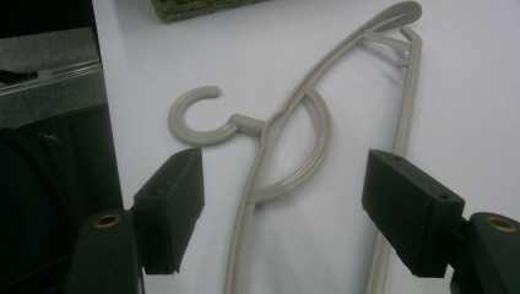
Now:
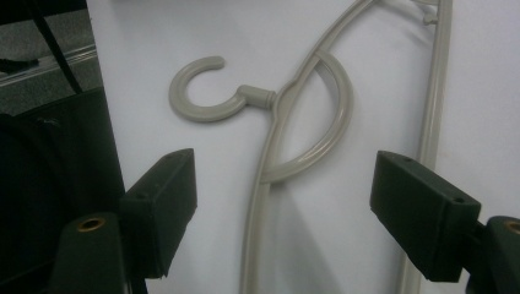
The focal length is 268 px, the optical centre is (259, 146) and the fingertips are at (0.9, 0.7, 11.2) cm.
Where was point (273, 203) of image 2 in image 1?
[257, 222]
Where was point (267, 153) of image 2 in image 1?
[254, 176]
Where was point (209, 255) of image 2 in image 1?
[196, 267]
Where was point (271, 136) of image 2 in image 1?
[258, 161]
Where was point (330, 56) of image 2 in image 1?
[314, 92]
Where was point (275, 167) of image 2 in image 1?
[261, 188]
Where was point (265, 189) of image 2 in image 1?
[250, 208]
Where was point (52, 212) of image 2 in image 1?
[49, 225]
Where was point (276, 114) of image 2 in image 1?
[264, 141]
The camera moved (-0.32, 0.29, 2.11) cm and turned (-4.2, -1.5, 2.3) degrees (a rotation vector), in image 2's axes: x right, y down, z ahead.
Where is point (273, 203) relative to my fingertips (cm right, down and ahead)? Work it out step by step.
Match in image 1: (257, 222)
Lens distortion: small
Without the rotation = (257, 222) rotated by (4.2, 1.5, -2.3) degrees = (267, 201)
Parallax in x = 267 - 273 = -6 px, too small to triangulate
Depth ≈ 16.0 cm
Right of the camera = (x - centre x) * depth / focal length = (273 - 259) * 16.0 / 268 = 0.8 cm
Down from the camera = (y - centre y) * depth / focal length = (203 - 146) * 16.0 / 268 = 3.4 cm
Offset = (right, down, depth) - fingertips = (0.8, 3.4, 16.0) - (0.9, 0.7, 11.2) = (-0.1, 2.7, 4.8) cm
Would closing now pinch that exact spot? no
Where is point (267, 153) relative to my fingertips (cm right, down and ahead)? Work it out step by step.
Match in image 1: (254, 176)
Lens distortion: small
Without the rotation = (254, 176) rotated by (4.2, 1.5, -2.3) degrees = (262, 156)
Parallax in x = 262 - 267 = -5 px, too small to triangulate
Depth ≈ 16.9 cm
Right of the camera = (x - centre x) * depth / focal length = (267 - 259) * 16.9 / 268 = 0.5 cm
Down from the camera = (y - centre y) * depth / focal length = (153 - 146) * 16.9 / 268 = 0.4 cm
Offset = (right, down, depth) - fingertips = (0.5, 0.4, 16.9) - (0.9, 0.7, 11.2) = (-0.4, -0.3, 5.7) cm
Would closing now pinch that exact spot? no
